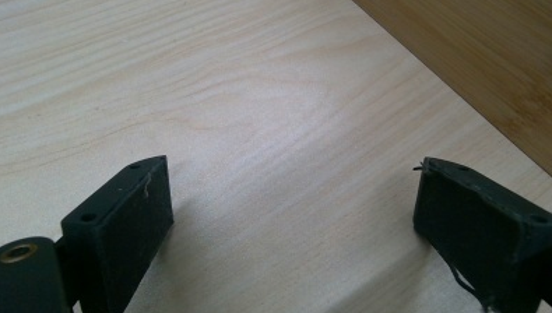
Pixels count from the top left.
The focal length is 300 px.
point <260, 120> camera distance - 0.120 m
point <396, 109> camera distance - 0.123 m
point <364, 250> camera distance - 0.097 m
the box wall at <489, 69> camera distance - 0.111 m
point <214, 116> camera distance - 0.120 m
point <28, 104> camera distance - 0.122 m
